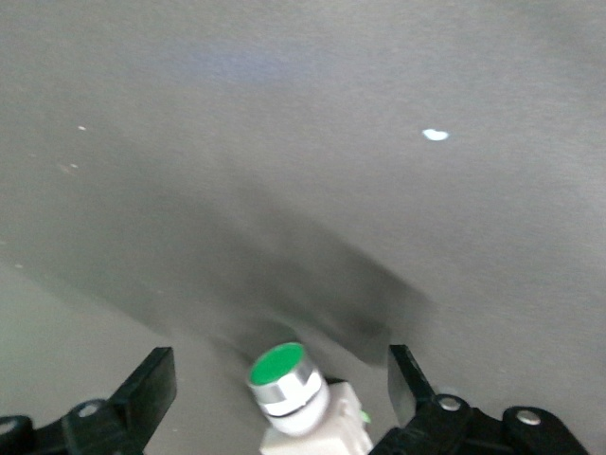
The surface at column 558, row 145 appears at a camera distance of 11.1 cm.
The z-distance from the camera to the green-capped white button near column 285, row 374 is 14.0 cm.
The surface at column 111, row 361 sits 19.2 cm from the camera.
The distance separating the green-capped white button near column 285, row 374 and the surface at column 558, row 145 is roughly 12.1 cm.
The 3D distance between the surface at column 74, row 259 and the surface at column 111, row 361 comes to 6.0 cm.
